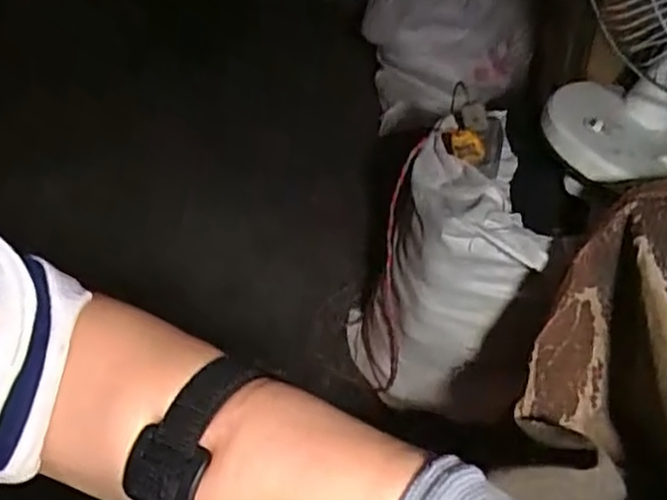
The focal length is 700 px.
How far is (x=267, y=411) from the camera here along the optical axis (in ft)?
0.915

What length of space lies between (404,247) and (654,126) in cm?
37.1

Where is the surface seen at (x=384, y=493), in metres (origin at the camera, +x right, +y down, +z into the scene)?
(0.018, 0.085, 0.244)

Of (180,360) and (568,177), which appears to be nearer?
(180,360)

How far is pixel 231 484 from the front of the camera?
0.863 ft

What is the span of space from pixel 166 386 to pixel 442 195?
2.277 ft

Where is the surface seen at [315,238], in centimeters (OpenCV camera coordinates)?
(-3.7, -2.3, 140.6)

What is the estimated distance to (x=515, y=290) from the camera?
873 mm

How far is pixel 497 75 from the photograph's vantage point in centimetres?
153.7

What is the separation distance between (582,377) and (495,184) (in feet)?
0.997

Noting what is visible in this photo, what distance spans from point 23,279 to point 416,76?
1445 millimetres

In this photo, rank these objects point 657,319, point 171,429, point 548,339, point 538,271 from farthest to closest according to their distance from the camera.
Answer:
point 538,271 > point 548,339 > point 657,319 > point 171,429

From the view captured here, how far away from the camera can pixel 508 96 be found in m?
1.574

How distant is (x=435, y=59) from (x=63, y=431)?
4.833ft

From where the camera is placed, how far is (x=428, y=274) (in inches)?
36.54

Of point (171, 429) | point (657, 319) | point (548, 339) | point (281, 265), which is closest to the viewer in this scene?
point (171, 429)

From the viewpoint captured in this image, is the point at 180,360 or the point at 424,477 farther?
the point at 180,360

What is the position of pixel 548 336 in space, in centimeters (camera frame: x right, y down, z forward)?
(21.2, 8.6, 69.9)

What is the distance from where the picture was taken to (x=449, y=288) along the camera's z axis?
2.994 feet

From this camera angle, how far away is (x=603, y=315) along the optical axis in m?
0.682

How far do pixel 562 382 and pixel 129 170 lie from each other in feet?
3.577

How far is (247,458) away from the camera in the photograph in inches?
10.35

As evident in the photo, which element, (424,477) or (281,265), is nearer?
(424,477)
